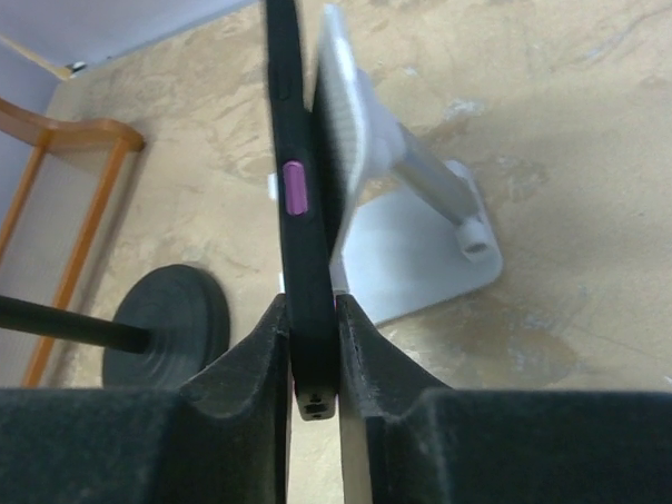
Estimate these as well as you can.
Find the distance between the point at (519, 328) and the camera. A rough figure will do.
21 centimeters.
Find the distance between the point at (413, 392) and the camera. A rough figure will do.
8 centimeters.
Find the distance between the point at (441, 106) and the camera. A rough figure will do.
27 centimeters.
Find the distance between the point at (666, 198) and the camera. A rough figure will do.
19 centimeters.
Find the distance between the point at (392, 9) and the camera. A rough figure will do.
31 centimeters.
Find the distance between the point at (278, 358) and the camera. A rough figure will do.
10 centimeters.
